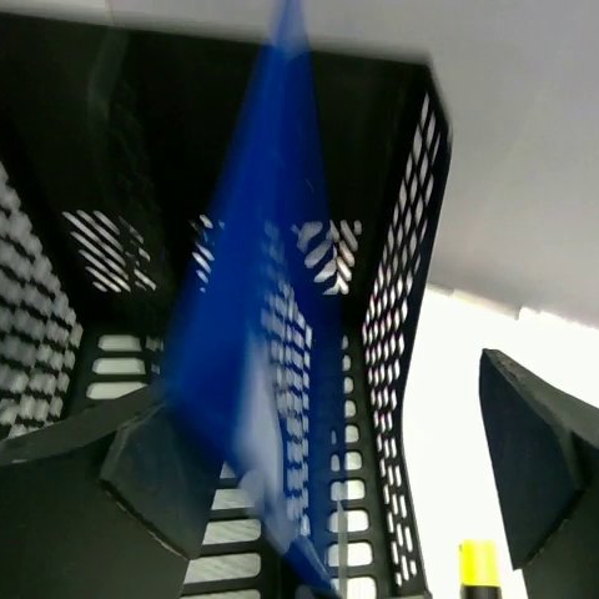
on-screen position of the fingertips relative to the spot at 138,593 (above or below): above
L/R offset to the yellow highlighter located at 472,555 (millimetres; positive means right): +79
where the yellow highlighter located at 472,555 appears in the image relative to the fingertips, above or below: below
